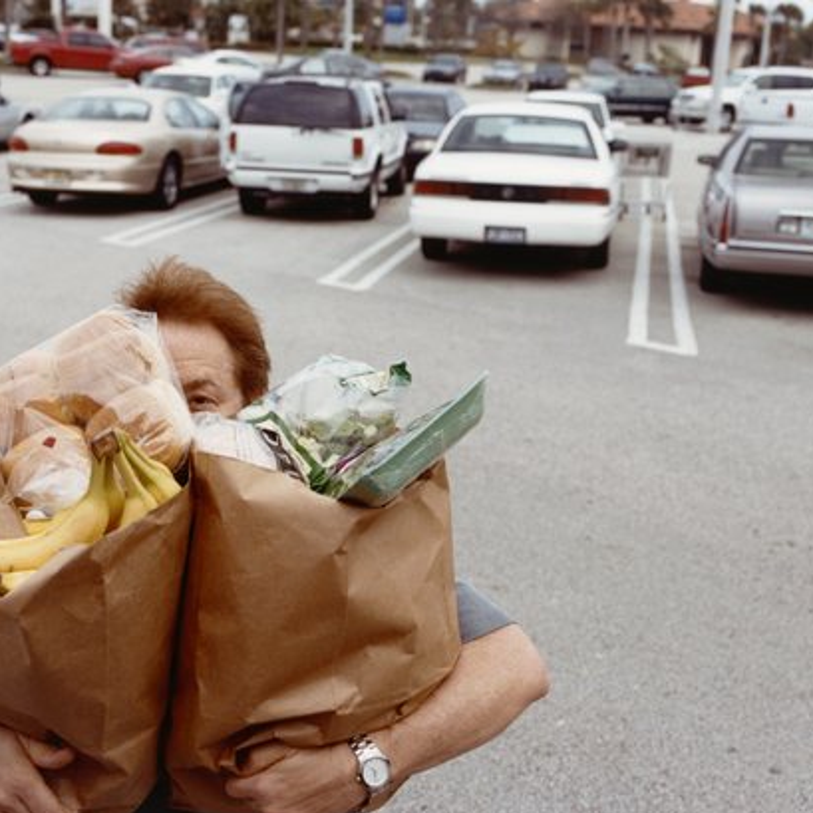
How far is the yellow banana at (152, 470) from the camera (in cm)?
119.9
